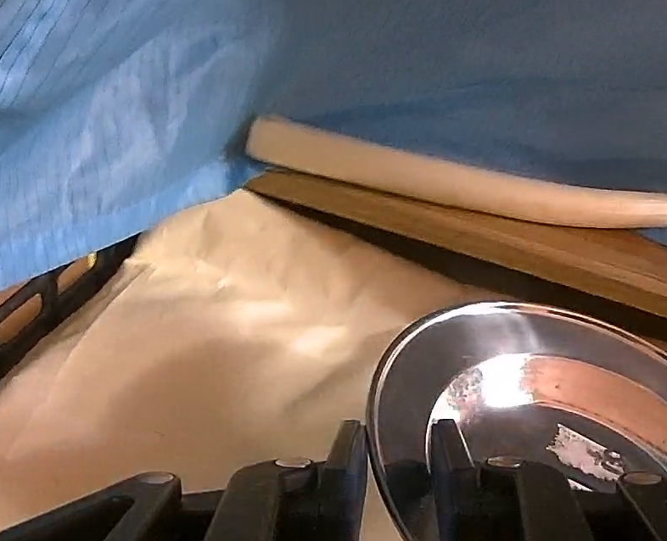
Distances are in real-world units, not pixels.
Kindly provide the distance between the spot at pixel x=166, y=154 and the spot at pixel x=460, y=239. 142 mm
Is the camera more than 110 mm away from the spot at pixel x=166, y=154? Yes
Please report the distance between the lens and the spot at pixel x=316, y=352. 301 mm
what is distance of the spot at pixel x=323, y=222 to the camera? 329 mm
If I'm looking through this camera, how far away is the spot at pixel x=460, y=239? 298 mm
